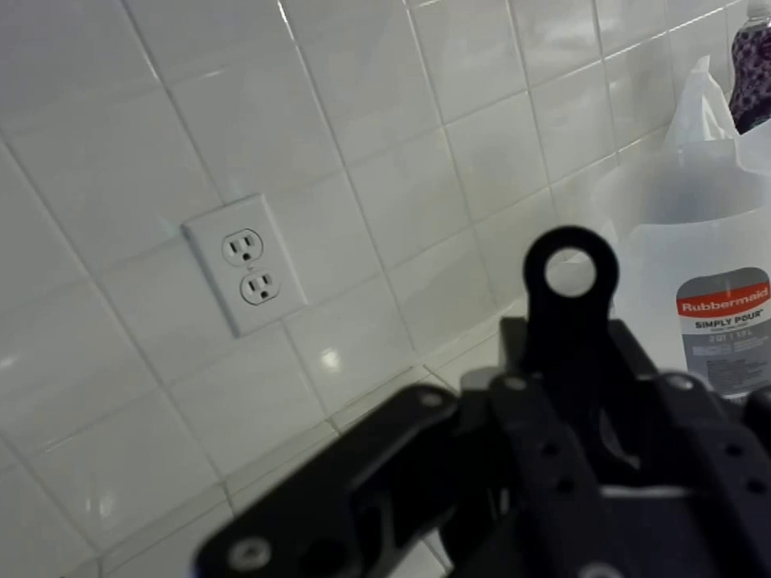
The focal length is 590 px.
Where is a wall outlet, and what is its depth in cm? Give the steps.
Location: (234, 235)
Endpoints: (221, 208), (272, 320)
Size in pixels = sqrt((272 - 221)**2 + (320 - 208)**2) = 123 px
Physical size ~ 11.1 cm
Depth = focal length * physical size / size in pixels = 590 * 11.1 / 123 = 53.2 cm
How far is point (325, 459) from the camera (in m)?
0.101
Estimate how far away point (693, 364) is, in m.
0.354
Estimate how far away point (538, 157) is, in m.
0.665
